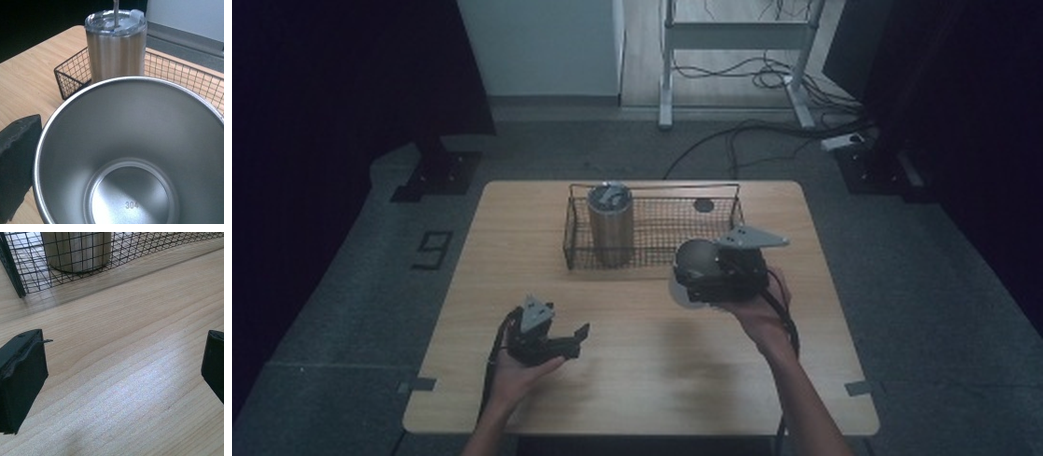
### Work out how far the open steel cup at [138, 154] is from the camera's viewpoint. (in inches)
4.5

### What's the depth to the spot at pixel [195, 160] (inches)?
3.7

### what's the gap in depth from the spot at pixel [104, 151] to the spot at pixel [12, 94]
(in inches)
13.1

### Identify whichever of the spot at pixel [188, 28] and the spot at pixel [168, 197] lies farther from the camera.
spot at pixel [188, 28]

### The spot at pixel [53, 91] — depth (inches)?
17.4

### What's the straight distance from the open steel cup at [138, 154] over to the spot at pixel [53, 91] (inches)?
14.3

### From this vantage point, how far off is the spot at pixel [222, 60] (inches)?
61.7

